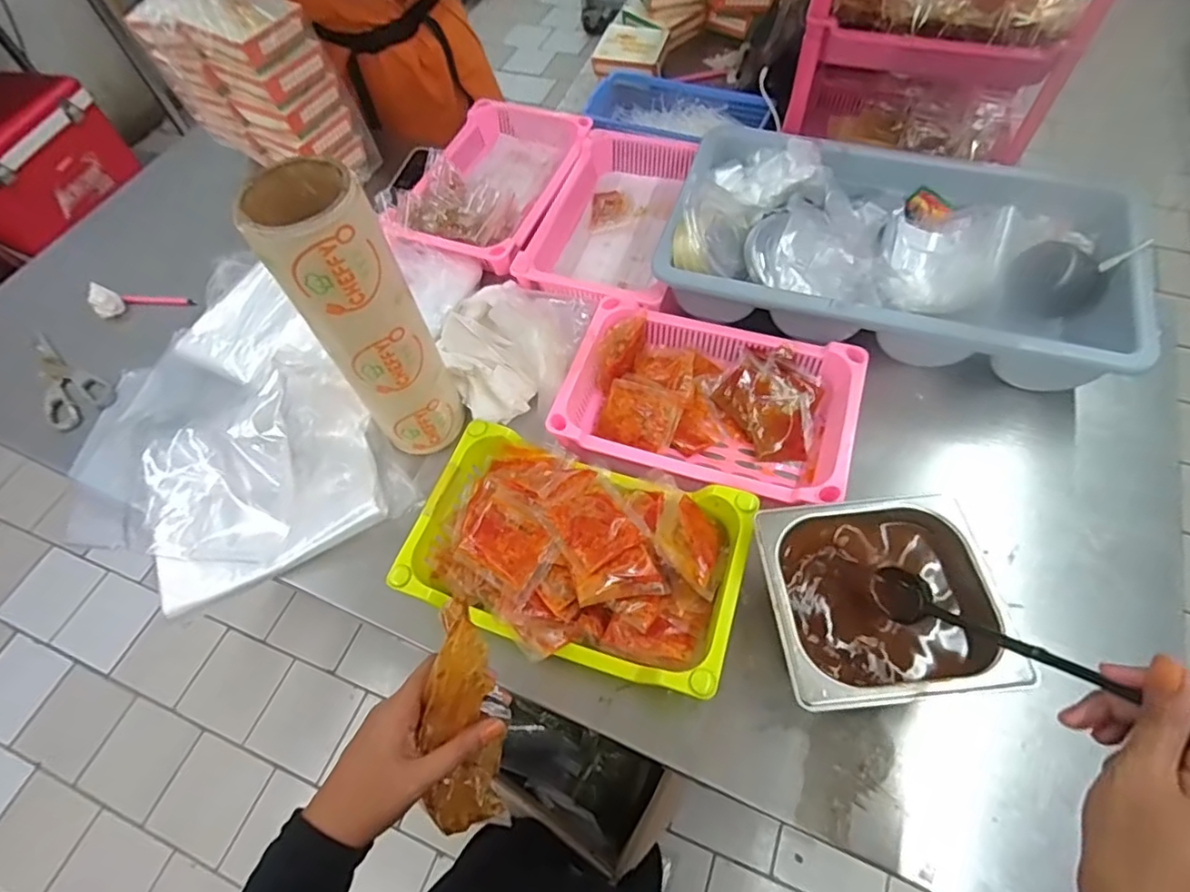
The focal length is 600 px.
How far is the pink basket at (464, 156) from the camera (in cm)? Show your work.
Edges: (384, 228), (590, 121)
True size across the view: about 33.1 cm
Size in the image = sqrt((590 - 384)^2 + (228 - 121)^2) = 232 px
Distance = focal length * true size / size in the image = 600 * 33.1 / 232 = 85.6 cm
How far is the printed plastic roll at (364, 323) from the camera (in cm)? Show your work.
Edges: (270, 166), (454, 442)
True size across the view: about 30.6 cm
Size in the image = sqrt((454 - 270)^2 + (442 - 166)^2) = 332 px
Distance = focal length * true size / size in the image = 600 * 30.6 / 332 = 55.3 cm
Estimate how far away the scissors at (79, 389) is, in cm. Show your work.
Edges: (34, 341), (114, 399)
True size across the view: about 12.3 cm
Size in the image = sqrt((114 - 34)^2 + (399 - 341)^2) = 99 px
Distance = focal length * true size / size in the image = 600 * 12.3 / 99 = 74.5 cm
